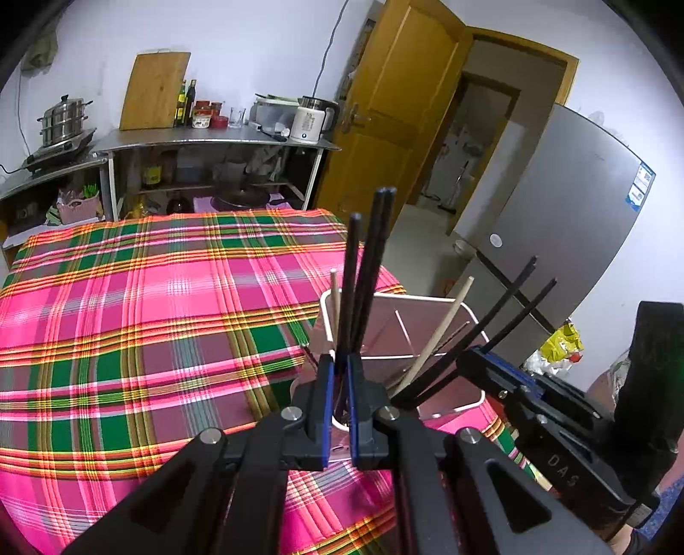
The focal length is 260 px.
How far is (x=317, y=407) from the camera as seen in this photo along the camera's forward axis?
8.3 centimetres

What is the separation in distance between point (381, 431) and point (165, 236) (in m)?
0.46

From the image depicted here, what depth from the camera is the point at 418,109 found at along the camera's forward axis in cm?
135.2

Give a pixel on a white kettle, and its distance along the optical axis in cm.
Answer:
(310, 122), 103.1 cm

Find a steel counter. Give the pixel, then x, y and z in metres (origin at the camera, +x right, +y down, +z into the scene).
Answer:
(214,137), at (-0.532, -0.675, 0.899)

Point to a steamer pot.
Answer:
(64, 120)

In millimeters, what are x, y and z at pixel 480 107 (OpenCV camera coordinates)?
(1794, -2343, 2333)

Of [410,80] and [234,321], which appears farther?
[410,80]

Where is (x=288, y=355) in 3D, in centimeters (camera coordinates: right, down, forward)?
(-5.8, 7.3, 29.9)

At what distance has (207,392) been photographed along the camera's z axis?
0.762ft

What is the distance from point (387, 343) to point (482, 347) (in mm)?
94

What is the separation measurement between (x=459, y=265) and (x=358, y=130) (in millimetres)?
1634

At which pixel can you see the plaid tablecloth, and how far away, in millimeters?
(150, 320), 258 millimeters

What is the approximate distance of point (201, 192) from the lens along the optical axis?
4.064 feet

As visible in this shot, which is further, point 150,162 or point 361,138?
point 361,138

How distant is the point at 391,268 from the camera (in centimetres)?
187.2

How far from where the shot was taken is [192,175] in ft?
3.82

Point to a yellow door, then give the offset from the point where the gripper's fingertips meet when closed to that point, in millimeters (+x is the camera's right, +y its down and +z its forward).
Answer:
(402, 111), offset (401, -1164, 1183)

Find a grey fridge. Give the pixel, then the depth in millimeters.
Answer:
(556, 205), 670 millimeters

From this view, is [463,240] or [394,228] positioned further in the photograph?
[463,240]

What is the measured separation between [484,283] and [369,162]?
3.330 feet

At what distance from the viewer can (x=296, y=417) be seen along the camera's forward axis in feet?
0.26

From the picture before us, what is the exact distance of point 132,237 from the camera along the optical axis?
0.35 m
